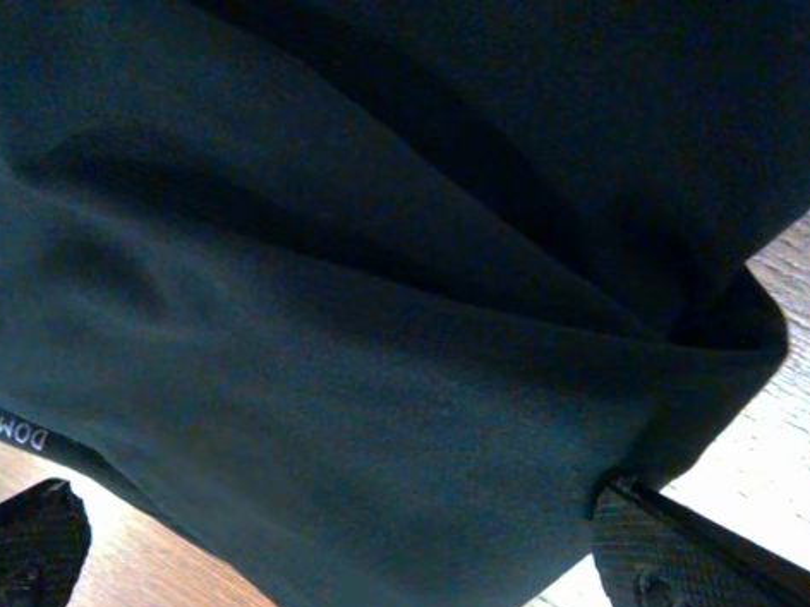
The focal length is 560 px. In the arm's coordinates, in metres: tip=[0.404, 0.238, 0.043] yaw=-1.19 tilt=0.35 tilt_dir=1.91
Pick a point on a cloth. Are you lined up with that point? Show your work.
Cloth: at (297, 254)
Going straight down, the gripper lands at: (375, 433)
Offset right in the image ≈ -0.018 m
Offset up in the image ≈ 0.036 m
Image right, in the arm's axes = (cos(yaw), sin(yaw)) = (cos(-1.19), sin(-1.19)) = (0.372, -0.928)
Image up, in the arm's axes = (-sin(yaw), cos(yaw)) = (0.928, 0.372)
Move = offset right · image right + offset up · image up = -0.018 · (0.372, -0.928) + 0.036 · (0.928, 0.372) = (0.027, 0.030) m
Goal = tip + move = (0.404, 0.238) + (0.027, 0.030) = (0.431, 0.268) m
Distance to move = √(0.027² + 0.030²) = 0.040 m
Lined up (within 0.02 m)? 0.040 ≥ 0.02, so no
